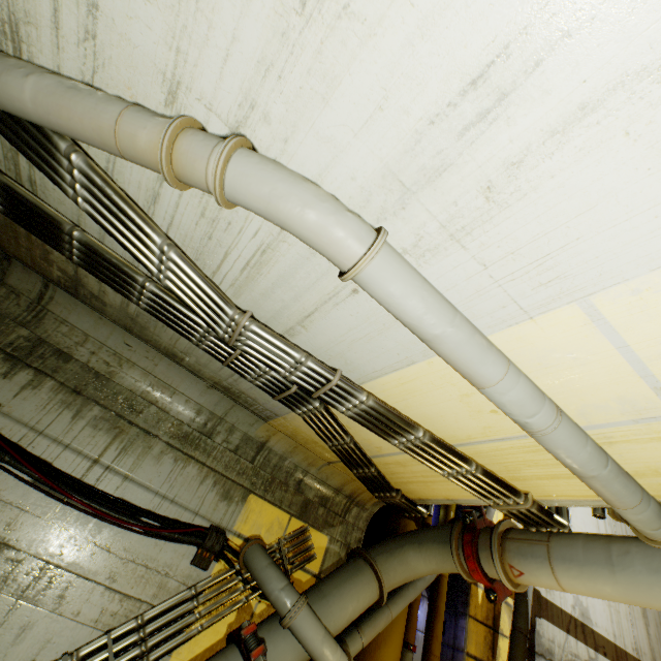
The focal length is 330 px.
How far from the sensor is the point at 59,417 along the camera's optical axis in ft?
11.0

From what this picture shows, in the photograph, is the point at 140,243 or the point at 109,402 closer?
the point at 140,243

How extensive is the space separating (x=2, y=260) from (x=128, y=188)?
7.98 feet

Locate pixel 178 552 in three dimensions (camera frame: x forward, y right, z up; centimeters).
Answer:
(350, -162, -235)

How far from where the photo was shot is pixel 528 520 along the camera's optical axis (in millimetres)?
3229

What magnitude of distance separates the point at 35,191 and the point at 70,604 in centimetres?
349

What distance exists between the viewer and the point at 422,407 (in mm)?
2709

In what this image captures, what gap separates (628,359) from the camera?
5.66ft

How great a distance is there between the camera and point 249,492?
163 inches

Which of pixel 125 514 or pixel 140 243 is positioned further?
pixel 125 514

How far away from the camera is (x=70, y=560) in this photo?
119 inches

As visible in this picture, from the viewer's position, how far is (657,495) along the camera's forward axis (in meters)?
2.47

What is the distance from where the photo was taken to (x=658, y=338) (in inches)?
62.4

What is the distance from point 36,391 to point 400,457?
3790 millimetres

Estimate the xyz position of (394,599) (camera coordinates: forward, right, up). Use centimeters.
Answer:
(429, 83, -349)

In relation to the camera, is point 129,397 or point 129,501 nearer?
point 129,501

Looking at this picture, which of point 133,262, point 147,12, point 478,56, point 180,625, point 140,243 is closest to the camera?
point 478,56

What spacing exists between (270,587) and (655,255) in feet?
13.0

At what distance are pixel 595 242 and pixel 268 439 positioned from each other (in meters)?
3.97

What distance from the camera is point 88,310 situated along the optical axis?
11.7 feet

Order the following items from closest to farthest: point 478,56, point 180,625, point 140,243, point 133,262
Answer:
point 478,56, point 140,243, point 133,262, point 180,625

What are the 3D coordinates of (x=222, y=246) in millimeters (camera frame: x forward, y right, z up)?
(2158, -705, 550)

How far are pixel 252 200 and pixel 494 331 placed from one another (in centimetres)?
147
